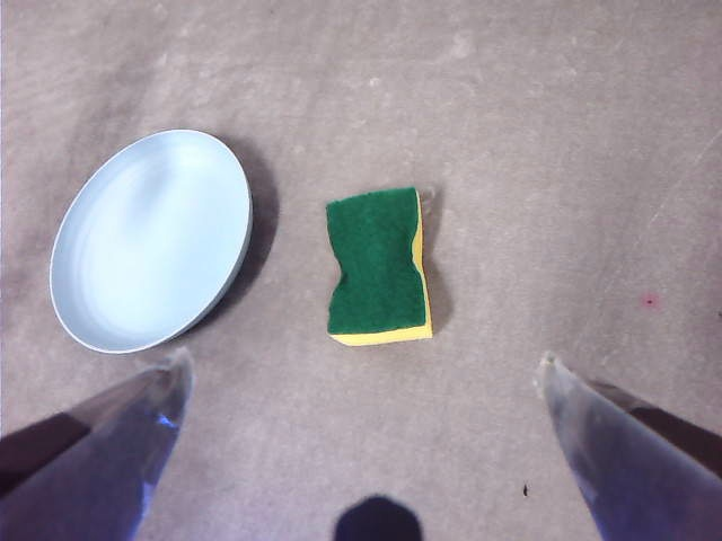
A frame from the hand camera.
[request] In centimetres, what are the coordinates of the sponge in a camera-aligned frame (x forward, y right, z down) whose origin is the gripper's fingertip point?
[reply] (19.5, 0.6, -0.5)
